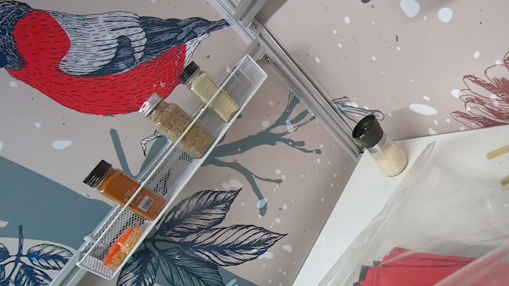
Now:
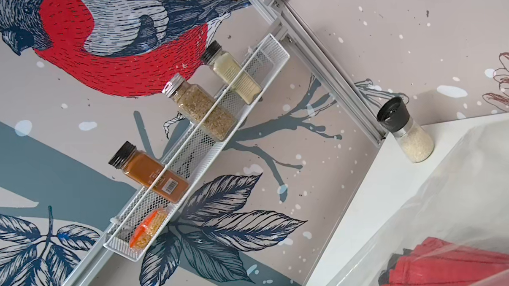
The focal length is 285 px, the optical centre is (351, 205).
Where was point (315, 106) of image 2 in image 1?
[294, 122]
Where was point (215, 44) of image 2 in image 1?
[192, 65]
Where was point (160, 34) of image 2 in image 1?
[138, 54]
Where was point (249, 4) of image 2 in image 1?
[227, 25]
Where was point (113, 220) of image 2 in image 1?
[87, 238]
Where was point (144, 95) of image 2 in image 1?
[121, 113]
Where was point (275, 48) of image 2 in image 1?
[253, 68]
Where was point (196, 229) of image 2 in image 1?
[174, 245]
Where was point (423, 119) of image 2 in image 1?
[398, 134]
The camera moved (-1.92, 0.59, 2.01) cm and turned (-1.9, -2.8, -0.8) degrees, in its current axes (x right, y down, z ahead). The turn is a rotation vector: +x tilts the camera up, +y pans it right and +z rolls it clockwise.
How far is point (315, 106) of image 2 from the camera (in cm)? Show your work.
Match in image 1: (294, 122)
Lens distortion: small, but non-square pixels can throw off triangulation
Estimated depth ≈ 74.4 cm
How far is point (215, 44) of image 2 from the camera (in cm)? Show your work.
Match in image 1: (192, 65)
Lens distortion: small, but non-square pixels can throw off triangulation
Estimated depth ≈ 50.2 cm
